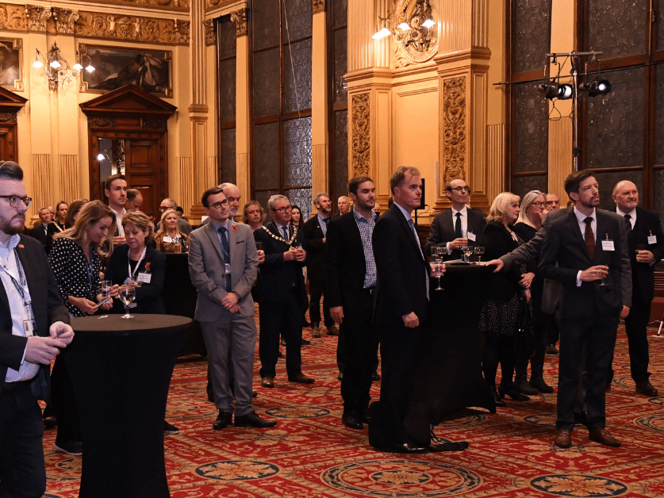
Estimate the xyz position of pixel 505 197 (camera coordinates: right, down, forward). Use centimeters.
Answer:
(125, -37, 654)

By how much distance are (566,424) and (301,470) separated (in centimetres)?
160

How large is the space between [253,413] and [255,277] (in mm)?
873

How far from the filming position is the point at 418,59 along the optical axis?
13495 millimetres

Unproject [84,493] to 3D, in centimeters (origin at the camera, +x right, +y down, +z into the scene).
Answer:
(-103, 101, 377)

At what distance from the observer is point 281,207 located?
827cm

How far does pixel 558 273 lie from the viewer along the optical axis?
5331mm

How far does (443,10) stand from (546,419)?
7908mm

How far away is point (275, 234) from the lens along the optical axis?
8.30 meters

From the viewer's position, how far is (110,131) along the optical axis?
60.7ft

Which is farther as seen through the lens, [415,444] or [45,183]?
[45,183]

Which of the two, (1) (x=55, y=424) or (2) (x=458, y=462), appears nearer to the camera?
(2) (x=458, y=462)

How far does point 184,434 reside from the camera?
5.68 metres

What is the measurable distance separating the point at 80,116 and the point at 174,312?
11.1 meters

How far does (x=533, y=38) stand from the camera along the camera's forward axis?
12.0 m

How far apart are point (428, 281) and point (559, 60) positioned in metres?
7.26

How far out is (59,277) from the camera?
532 centimetres

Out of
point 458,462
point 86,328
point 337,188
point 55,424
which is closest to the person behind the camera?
point 86,328

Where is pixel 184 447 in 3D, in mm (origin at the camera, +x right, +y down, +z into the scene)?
(-866, 1166, 5337)

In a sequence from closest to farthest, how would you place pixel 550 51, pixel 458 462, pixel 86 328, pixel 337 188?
pixel 86 328
pixel 458 462
pixel 550 51
pixel 337 188

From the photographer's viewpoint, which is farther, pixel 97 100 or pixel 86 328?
pixel 97 100

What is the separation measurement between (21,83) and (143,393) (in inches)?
601

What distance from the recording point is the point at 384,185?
14.0 metres
